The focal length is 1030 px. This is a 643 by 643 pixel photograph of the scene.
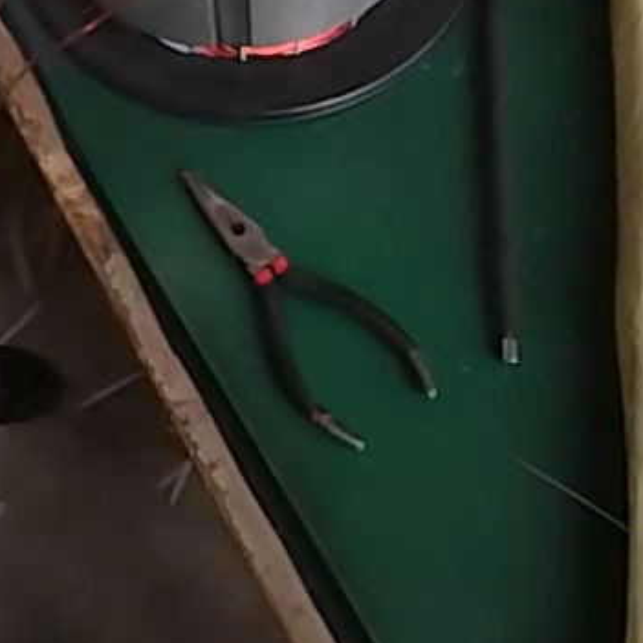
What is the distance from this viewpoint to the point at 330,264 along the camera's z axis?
408mm

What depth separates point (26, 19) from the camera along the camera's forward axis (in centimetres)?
42.8

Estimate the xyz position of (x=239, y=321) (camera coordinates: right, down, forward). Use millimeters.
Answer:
(-32, 0, 397)

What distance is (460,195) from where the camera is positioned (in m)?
0.427

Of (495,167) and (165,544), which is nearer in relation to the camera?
(495,167)

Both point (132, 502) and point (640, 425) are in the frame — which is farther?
point (132, 502)

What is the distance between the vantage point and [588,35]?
0.459m

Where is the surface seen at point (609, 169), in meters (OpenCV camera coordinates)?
(0.117, -0.062, 0.434)

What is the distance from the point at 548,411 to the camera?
0.391m

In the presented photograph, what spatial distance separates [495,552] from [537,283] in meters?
0.107

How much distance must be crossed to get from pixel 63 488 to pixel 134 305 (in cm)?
81.4

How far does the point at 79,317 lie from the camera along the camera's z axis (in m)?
1.212

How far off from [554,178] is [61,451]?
86.7cm

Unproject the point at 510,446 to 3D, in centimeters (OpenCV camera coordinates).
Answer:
(6.8, 4.5, 38.5)

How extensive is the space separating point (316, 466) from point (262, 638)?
774 millimetres

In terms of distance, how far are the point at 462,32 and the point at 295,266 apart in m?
0.131

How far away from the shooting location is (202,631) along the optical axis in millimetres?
1104

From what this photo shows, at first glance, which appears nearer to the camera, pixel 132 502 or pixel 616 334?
pixel 616 334

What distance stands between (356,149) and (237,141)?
50 millimetres

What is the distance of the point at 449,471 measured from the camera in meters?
0.381

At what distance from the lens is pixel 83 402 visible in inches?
46.80

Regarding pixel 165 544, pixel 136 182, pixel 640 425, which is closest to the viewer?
pixel 640 425

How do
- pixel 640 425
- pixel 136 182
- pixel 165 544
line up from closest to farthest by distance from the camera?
pixel 640 425
pixel 136 182
pixel 165 544
